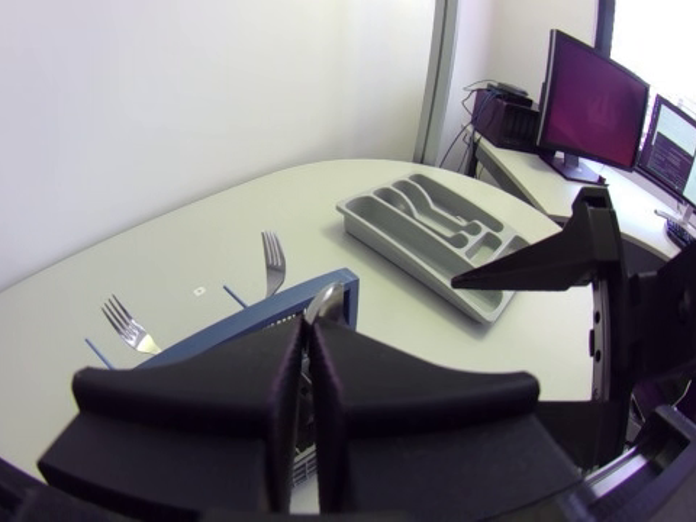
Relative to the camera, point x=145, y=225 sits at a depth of 601mm.
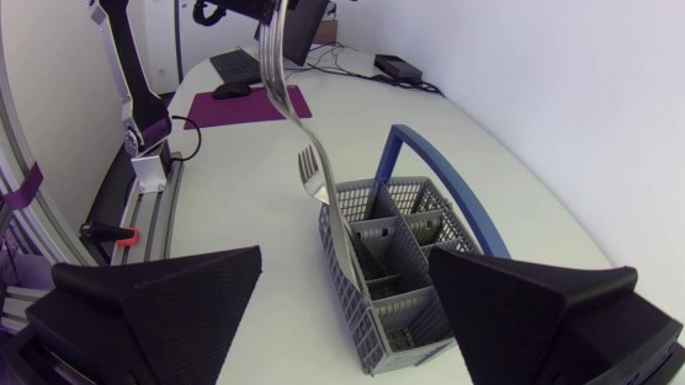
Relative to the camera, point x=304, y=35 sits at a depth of 857mm.
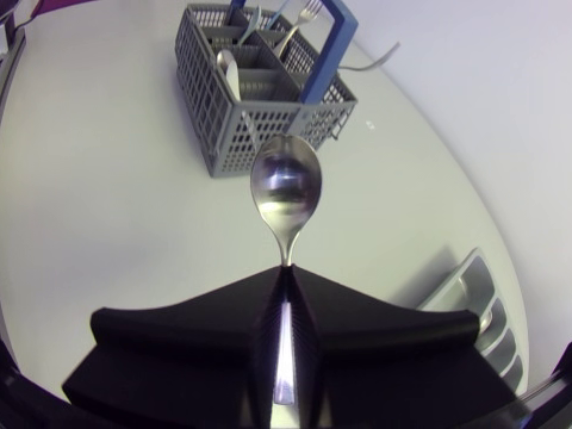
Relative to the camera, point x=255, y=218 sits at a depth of 299mm.
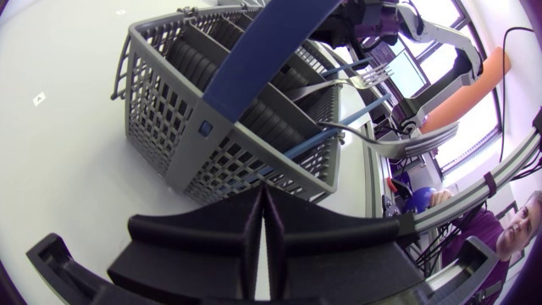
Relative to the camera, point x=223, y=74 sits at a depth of 63mm.
